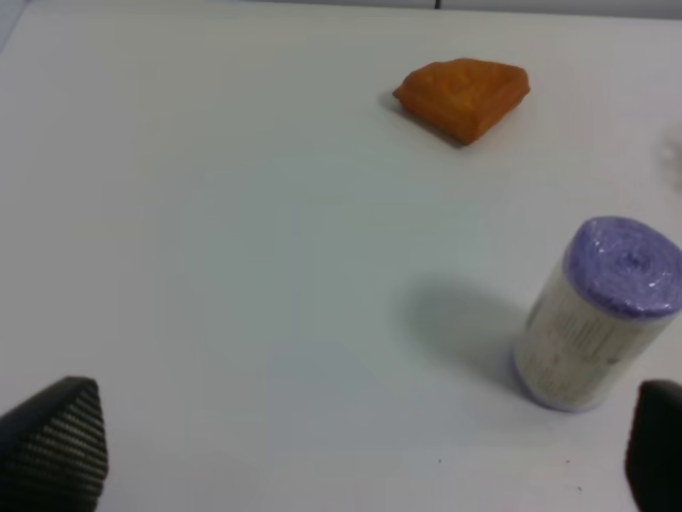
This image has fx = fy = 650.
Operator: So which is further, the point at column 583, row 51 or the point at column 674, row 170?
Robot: point at column 583, row 51
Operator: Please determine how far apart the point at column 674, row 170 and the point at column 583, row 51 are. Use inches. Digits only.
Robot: 6.7
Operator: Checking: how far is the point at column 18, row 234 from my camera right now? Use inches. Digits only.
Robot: 18.3
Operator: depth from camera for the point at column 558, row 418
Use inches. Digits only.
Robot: 14.9
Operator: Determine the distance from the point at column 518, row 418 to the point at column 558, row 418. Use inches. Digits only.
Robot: 0.9
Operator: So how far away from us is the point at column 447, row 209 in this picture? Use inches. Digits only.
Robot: 19.2
